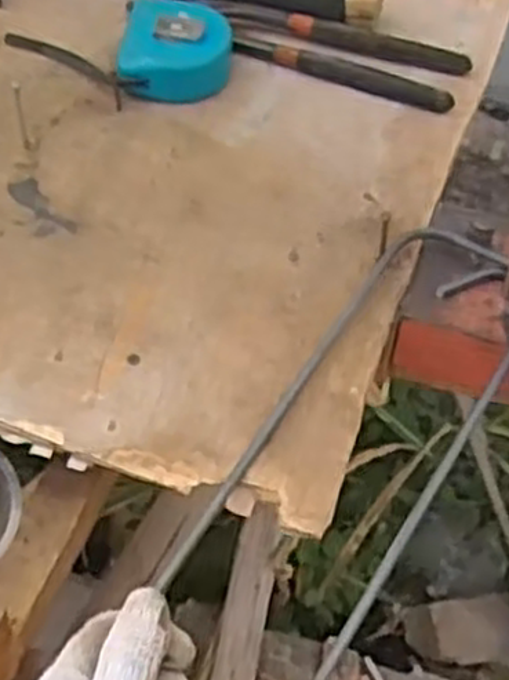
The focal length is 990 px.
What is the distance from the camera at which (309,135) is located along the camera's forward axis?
2.252 feet

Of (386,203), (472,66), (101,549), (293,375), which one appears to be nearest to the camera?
(293,375)

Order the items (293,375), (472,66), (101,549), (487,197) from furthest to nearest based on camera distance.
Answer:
(487,197) > (101,549) > (472,66) > (293,375)

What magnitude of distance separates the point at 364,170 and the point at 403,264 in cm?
8.7

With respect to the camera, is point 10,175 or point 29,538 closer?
point 29,538

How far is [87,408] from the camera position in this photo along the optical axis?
1.804 ft

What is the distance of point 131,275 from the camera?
608 mm

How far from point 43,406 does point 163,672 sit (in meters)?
0.165

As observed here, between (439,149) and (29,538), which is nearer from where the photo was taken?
(29,538)

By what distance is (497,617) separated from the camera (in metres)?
1.989

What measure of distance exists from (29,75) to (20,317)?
0.227 metres

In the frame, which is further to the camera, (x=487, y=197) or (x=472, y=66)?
(x=487, y=197)

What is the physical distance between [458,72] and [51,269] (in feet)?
1.080

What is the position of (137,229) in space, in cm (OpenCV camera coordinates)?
(-7.5, -7.0, 62.8)

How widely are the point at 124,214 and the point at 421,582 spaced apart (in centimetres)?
162.9

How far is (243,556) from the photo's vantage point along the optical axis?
49.59 inches

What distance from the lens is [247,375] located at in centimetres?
56.6

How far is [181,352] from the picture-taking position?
575 millimetres

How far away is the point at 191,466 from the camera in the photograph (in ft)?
1.749

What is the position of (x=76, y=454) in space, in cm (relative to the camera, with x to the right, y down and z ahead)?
(-9.7, 6.2, 53.7)

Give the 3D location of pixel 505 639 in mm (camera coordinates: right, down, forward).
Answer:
(493, 589, 1969)

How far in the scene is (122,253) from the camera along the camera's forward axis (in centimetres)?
61.8

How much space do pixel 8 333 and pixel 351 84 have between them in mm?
313
